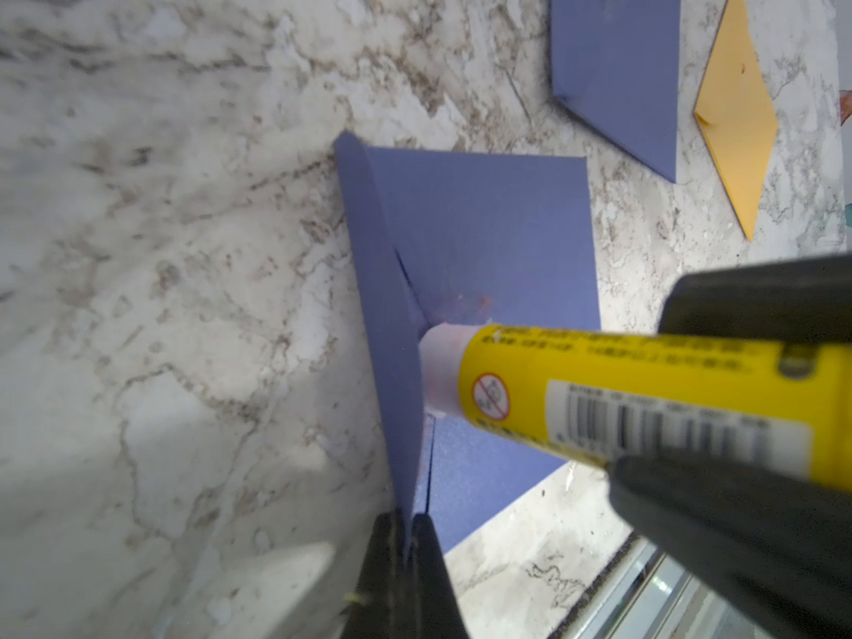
For the fingers to point straight at the blue envelope @ (470, 229), how much horizontal and vertical travel is needed (metres)? Answer in a sentence.
=> Correction is 0.023 metres right and 0.063 metres up.
Determine the left-right offset of the yellow glue stick from the fingertips. In metres, please. Tell me briefly.
=> 0.047 metres right, approximately.
What is the depth gap between the gripper fingertips and the blue envelope @ (470, 229), along the approach direction only (metres)? Answer in a sentence.
=> That'd be 0.046 metres.
